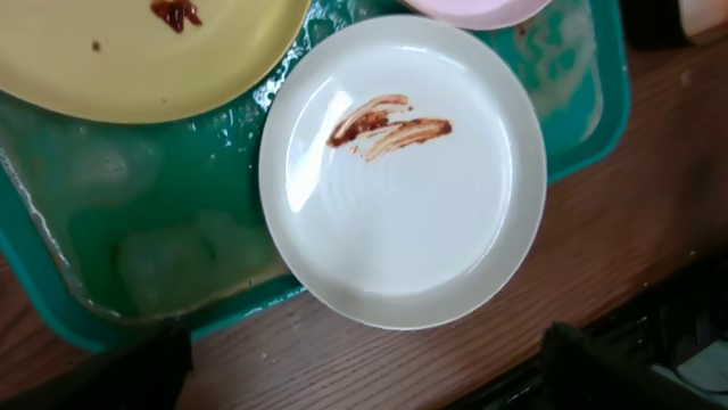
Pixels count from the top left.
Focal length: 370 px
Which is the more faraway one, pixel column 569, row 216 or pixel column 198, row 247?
Pixel column 569, row 216.
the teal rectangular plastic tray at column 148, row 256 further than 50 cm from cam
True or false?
False.
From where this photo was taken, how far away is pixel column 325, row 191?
Approx. 22.4 cm.
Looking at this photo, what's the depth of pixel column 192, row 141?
Approx. 20.3 cm.
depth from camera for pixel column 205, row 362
Approx. 22.3 cm.
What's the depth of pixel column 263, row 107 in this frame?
Approx. 21.3 cm.
